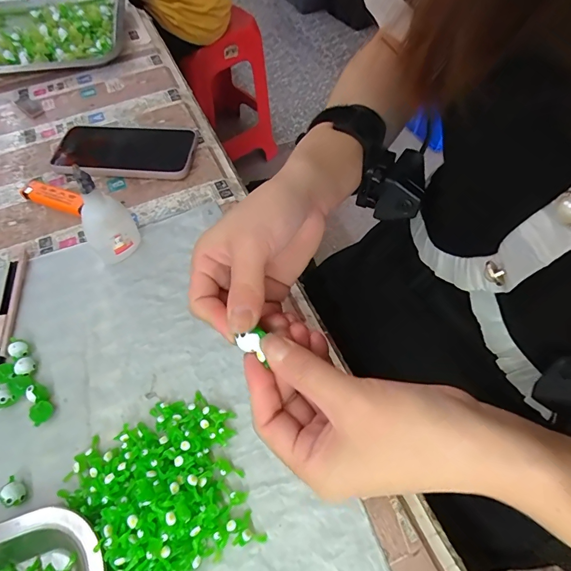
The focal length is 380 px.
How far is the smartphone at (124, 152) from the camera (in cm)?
43.8
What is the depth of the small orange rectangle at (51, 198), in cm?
40.3
